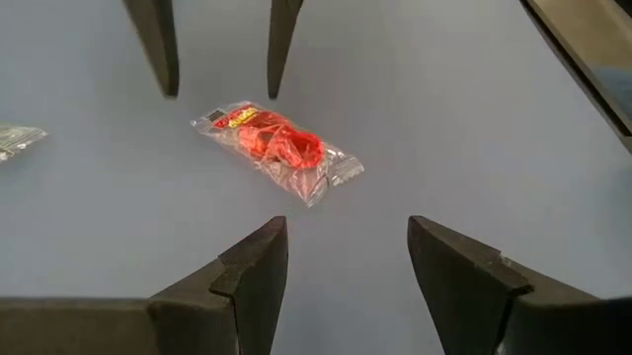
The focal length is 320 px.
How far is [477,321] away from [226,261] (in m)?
0.056

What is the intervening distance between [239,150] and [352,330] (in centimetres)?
9.7

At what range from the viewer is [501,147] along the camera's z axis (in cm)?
17.0

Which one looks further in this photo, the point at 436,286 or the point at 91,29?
the point at 91,29

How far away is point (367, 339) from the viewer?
122mm

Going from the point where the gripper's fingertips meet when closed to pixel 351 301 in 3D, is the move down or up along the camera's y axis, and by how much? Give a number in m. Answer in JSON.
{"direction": "down", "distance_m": 0.029}

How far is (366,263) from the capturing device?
136 mm

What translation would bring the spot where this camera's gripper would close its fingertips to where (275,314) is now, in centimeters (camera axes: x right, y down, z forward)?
(-2.2, 1.8, -2.0)

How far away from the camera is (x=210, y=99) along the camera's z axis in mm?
177

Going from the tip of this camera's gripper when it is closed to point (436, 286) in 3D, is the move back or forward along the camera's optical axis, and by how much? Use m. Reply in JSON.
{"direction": "back", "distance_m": 0.025}

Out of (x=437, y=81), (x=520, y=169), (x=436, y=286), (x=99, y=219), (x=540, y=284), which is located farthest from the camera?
(x=437, y=81)

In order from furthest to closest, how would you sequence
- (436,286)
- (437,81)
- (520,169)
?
(437,81) → (520,169) → (436,286)

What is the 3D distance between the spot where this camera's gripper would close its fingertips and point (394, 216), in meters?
0.045

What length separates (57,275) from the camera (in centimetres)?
12.8

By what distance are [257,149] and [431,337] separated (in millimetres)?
111

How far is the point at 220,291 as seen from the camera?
0.060 meters

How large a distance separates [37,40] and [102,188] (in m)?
0.124

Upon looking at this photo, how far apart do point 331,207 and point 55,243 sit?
11.9 cm

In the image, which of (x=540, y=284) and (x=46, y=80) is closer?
(x=540, y=284)

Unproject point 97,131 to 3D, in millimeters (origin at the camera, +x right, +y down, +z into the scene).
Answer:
(-114, -26, 164)

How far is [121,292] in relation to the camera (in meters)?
0.126

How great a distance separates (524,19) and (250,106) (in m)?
0.207

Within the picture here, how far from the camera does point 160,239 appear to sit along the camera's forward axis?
0.138 metres

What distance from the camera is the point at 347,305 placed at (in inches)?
5.02

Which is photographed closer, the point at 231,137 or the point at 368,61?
the point at 231,137

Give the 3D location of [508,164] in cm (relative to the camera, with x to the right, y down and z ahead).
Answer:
(9.8, -0.9, 16.5)

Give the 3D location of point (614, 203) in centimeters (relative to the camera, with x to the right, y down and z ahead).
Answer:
(14.6, 1.1, 15.6)
